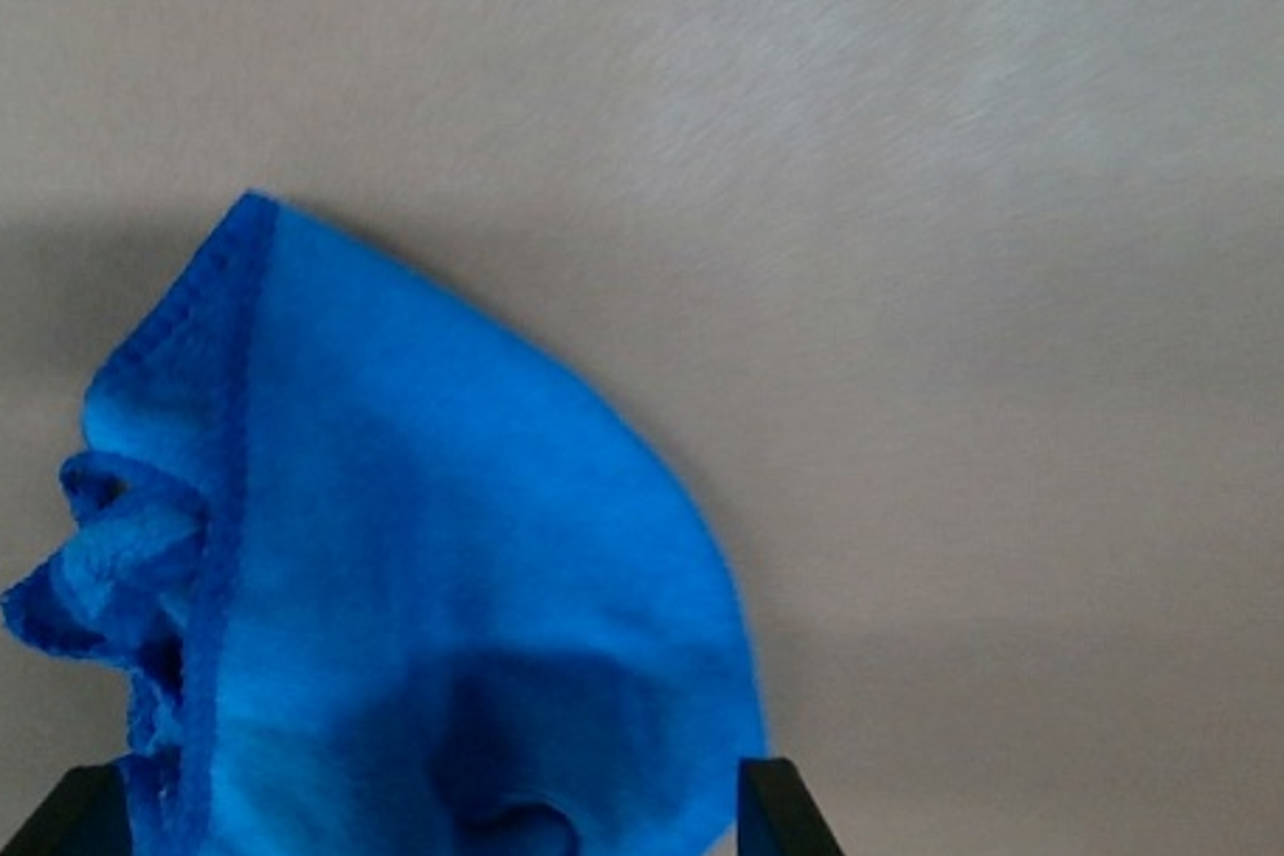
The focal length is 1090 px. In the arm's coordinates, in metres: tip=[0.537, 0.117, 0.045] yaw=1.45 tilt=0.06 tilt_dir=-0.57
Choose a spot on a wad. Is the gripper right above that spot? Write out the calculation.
Wad: pixel (415, 756)
Going straight down, the gripper lands at: (443, 718)
Offset right in the image ~ -0.004 m
Offset up in the image ~ -0.005 m
Image right, in the arm's axes = (cos(yaw), sin(yaw)) = (cos(1.45), sin(1.45)) = (0.121, 0.993)
Image up, in the arm's axes = (-sin(yaw), cos(yaw)) = (-0.993, 0.121)
Move = offset right * image right + offset up * image up = -0.004 * (0.121, 0.993) + (-0.005) * (-0.993, 0.121) = (0.004, -0.005) m
Goal = tip + move = (0.537, 0.117) + (0.004, -0.005) = (0.541, 0.112) m
Distance to move = sqrt(0.004**2 + (-0.005)**2) = 0.006 m
Lined up (within 0.02 m)? 0.006 < 0.02, so yes
